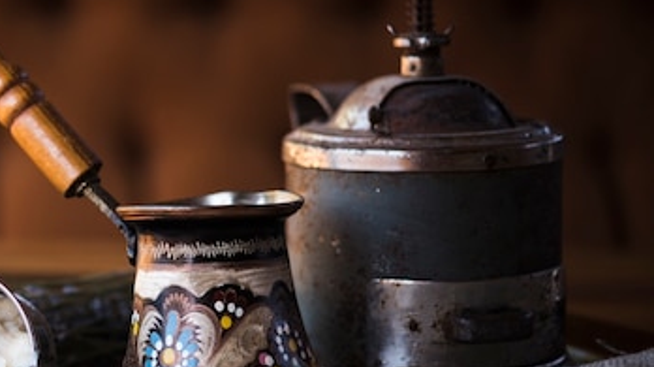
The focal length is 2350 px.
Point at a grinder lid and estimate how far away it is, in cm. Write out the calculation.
Position in the image: (412, 128)
Opposite edges: (294, 123), (560, 138)
Size in pixels = √((560 - 294)² + (138 - 123)²) = 266 px
Actual size ≈ 10.4 cm
Depth = focal length · actual size / size in pixels = 2350 · 10.4 / 266 = 91.9 cm
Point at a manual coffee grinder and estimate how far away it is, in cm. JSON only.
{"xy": [429, 206], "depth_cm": 90.6}
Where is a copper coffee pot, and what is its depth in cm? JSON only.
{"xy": [175, 255], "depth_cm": 86.9}
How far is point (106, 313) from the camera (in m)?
1.005
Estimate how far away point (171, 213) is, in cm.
85.8
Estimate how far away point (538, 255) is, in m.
0.924
